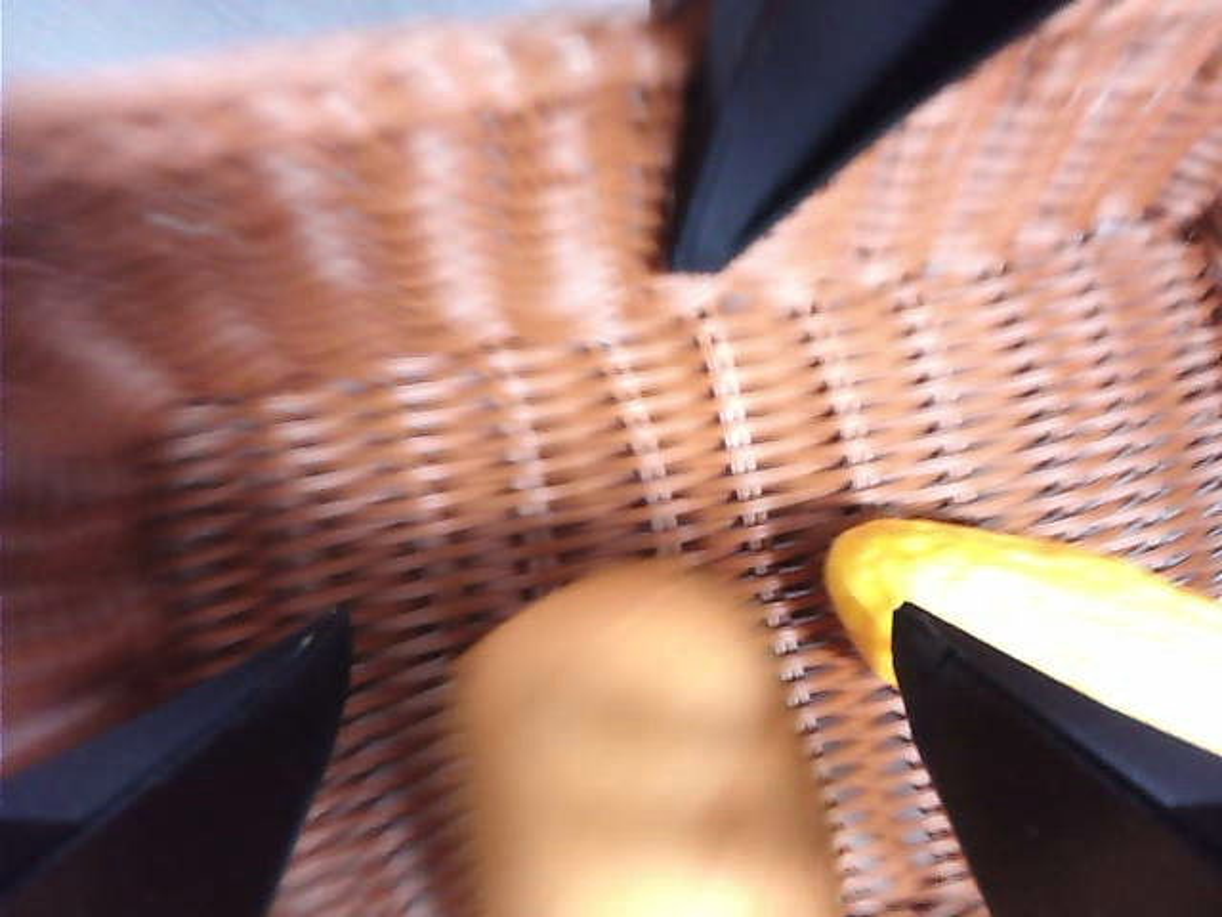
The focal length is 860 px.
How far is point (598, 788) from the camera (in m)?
0.133
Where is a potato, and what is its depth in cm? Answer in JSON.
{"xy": [640, 767], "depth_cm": 13.4}
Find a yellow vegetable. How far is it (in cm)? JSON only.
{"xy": [1032, 612], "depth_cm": 16.4}
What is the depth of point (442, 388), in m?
0.190
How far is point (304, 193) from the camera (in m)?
0.145
